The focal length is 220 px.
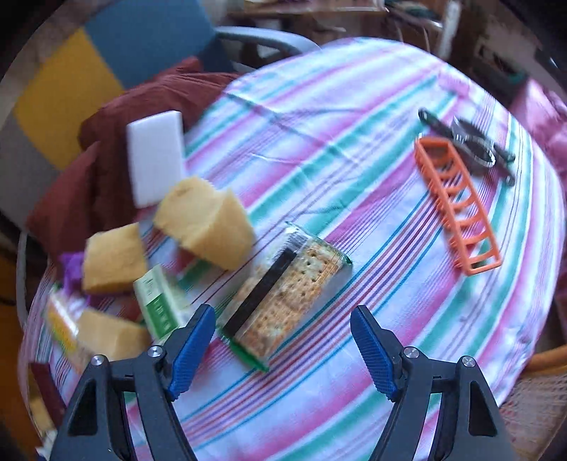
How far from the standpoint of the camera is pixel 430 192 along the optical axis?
0.164 metres

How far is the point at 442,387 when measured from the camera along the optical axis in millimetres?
52

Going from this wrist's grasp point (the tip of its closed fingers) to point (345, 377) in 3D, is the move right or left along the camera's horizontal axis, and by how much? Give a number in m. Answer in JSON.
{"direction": "right", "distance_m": 0.043}

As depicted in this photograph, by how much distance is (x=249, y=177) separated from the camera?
18.8cm

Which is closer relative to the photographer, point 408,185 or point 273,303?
point 273,303

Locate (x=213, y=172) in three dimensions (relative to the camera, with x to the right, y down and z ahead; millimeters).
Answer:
(-66, -70, 195)

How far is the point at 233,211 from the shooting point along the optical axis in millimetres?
140

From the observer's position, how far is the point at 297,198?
176 millimetres

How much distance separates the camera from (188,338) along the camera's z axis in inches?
3.09

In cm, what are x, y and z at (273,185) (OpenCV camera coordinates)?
(-0.8, -5.2, 18.3)

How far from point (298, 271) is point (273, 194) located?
7.6 cm

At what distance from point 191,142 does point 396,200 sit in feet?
0.733

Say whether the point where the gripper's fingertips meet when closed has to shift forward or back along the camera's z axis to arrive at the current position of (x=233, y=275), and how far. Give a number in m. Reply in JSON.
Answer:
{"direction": "forward", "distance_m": 0.031}

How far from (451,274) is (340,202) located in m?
0.114

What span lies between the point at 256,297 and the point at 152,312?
0.080 m

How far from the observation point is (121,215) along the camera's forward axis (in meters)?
0.178

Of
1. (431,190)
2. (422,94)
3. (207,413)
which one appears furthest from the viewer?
(422,94)

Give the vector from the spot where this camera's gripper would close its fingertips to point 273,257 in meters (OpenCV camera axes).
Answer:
(-0.007, -0.028, 0.011)

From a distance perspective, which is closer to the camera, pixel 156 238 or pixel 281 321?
pixel 281 321

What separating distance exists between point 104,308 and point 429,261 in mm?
309

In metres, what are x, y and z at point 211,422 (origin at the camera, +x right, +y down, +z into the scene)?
(-0.057, 0.142, 0.123)

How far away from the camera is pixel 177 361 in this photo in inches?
2.56

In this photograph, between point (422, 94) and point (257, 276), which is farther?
point (422, 94)

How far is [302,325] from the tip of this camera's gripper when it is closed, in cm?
2.7

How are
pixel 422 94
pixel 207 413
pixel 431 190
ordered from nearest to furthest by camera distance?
pixel 207 413
pixel 431 190
pixel 422 94

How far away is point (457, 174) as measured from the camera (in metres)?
0.165

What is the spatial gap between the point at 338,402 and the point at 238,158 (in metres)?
0.226
